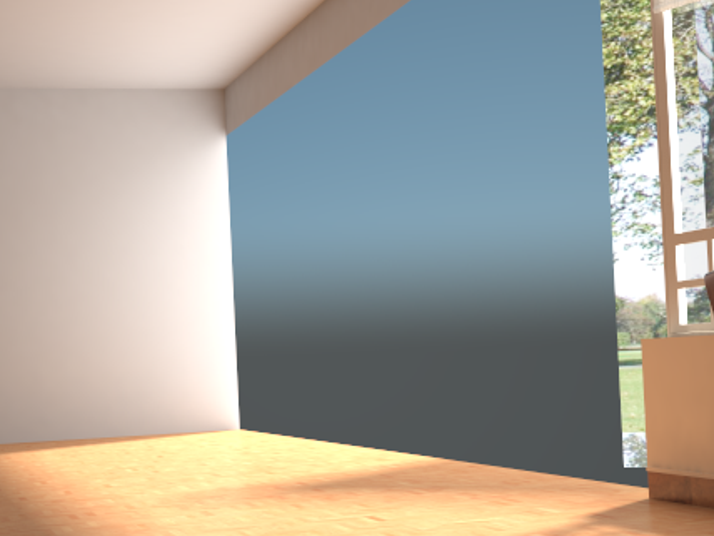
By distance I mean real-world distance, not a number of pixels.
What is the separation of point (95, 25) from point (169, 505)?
692cm

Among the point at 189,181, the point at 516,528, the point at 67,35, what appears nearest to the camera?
the point at 516,528

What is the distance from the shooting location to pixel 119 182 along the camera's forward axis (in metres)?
17.0

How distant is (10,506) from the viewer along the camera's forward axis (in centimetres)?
855

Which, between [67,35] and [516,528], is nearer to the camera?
[516,528]

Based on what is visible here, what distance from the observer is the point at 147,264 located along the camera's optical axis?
17.0 metres

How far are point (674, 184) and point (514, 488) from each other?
6.50 ft

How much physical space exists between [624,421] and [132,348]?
19.9 feet

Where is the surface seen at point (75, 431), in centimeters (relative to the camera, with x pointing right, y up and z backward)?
(-319, -186, -1666)

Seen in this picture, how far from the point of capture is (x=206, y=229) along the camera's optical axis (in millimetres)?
17295

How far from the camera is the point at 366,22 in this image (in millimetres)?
12327

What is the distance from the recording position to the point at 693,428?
23.0 ft

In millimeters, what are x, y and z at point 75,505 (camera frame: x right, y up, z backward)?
(-1627, -1371, -8471)

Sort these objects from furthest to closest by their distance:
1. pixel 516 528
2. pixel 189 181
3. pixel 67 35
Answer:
pixel 189 181, pixel 67 35, pixel 516 528

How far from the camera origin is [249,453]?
496 inches

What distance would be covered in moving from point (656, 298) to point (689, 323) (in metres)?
6.29

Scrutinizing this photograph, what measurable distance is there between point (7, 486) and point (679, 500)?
16.3 feet

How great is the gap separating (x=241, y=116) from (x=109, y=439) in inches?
154

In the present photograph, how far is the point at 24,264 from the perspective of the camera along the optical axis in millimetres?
16627

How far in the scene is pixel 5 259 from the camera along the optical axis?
16.6 metres

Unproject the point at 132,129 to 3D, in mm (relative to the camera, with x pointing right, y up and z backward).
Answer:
(-2597, 1595, -17122)

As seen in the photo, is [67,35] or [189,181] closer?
[67,35]
